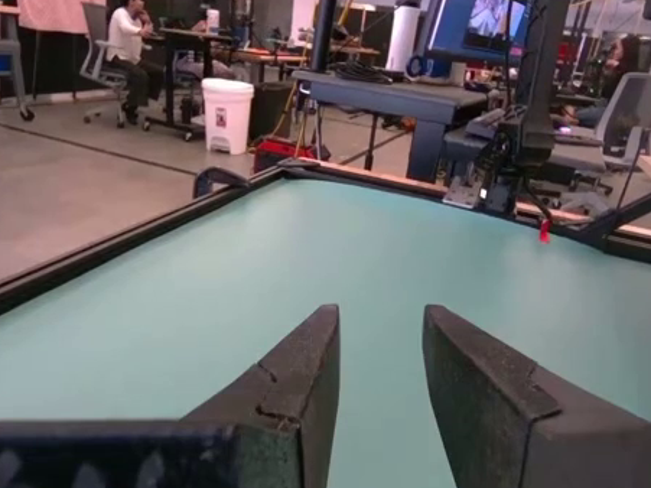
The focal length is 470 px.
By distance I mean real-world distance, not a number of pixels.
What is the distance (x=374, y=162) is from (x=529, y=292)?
2882mm

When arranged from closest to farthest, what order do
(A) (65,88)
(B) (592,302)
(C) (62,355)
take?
(C) (62,355) < (B) (592,302) < (A) (65,88)

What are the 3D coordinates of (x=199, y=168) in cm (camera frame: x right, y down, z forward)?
(-90.8, -54.9, 341.3)

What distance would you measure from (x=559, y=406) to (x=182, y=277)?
446 millimetres

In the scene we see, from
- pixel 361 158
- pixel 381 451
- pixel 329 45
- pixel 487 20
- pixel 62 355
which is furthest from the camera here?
pixel 361 158

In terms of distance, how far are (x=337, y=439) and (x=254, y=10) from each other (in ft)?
16.91

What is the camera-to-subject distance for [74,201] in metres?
2.61

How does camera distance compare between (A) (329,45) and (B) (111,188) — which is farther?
(B) (111,188)

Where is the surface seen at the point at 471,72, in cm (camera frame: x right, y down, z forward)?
(46.2, -54.2, 146.1)

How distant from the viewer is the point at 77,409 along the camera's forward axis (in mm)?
306

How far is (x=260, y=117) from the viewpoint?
3.68 metres

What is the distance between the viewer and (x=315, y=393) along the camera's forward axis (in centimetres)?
6.9

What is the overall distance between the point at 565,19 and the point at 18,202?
8.951ft

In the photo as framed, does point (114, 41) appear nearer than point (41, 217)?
No

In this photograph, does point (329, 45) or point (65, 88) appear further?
point (65, 88)

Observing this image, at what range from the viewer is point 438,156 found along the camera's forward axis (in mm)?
1164

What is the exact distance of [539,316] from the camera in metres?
0.48

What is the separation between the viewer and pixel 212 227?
0.59m

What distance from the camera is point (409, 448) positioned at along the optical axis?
305 millimetres

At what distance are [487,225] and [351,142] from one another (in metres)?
3.04

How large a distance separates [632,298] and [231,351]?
1.548 feet

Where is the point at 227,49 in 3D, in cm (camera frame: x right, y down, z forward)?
(-83.0, -164.4, 396.5)

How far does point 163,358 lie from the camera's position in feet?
1.18
